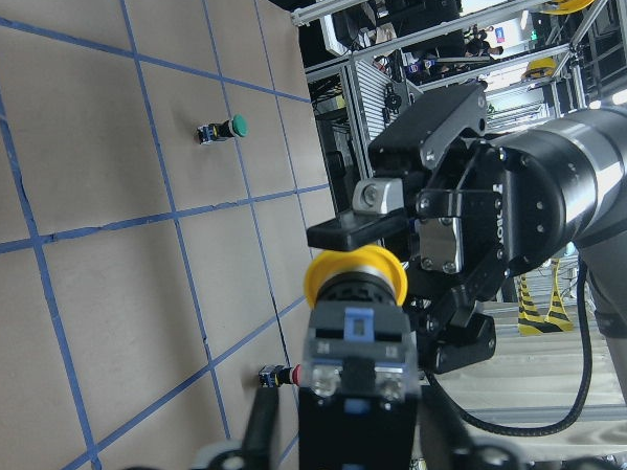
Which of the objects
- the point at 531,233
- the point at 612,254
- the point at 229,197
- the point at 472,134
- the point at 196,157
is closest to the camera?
the point at 472,134

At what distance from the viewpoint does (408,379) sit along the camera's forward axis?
12.1 centimetres

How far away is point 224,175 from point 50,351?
0.45 metres

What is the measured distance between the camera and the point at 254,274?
0.92m

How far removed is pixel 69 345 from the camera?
53.0cm

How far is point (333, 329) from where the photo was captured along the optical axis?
140mm

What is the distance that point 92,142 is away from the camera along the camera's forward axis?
60.9 centimetres

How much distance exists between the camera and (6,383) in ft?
1.51

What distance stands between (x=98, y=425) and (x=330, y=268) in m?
0.49

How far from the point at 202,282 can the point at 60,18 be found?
0.41 meters

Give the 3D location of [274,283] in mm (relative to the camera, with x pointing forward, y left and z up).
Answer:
(990, 79, -98)

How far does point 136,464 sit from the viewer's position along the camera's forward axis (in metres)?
0.59

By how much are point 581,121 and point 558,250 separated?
0.12 meters

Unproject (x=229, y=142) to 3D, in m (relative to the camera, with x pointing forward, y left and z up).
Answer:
(0.920, 0.159, 0.174)

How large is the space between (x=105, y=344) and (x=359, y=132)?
1.45 metres

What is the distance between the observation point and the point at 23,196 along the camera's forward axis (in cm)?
51.0

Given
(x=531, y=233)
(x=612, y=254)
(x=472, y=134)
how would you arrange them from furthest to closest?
(x=612, y=254) → (x=531, y=233) → (x=472, y=134)

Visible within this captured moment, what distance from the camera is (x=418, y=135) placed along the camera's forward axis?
20.0 centimetres

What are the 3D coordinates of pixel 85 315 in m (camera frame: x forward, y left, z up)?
(0.555, 0.262, -0.093)

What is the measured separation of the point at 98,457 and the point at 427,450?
0.52 meters

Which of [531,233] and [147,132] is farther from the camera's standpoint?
[147,132]

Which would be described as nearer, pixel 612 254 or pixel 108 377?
pixel 612 254
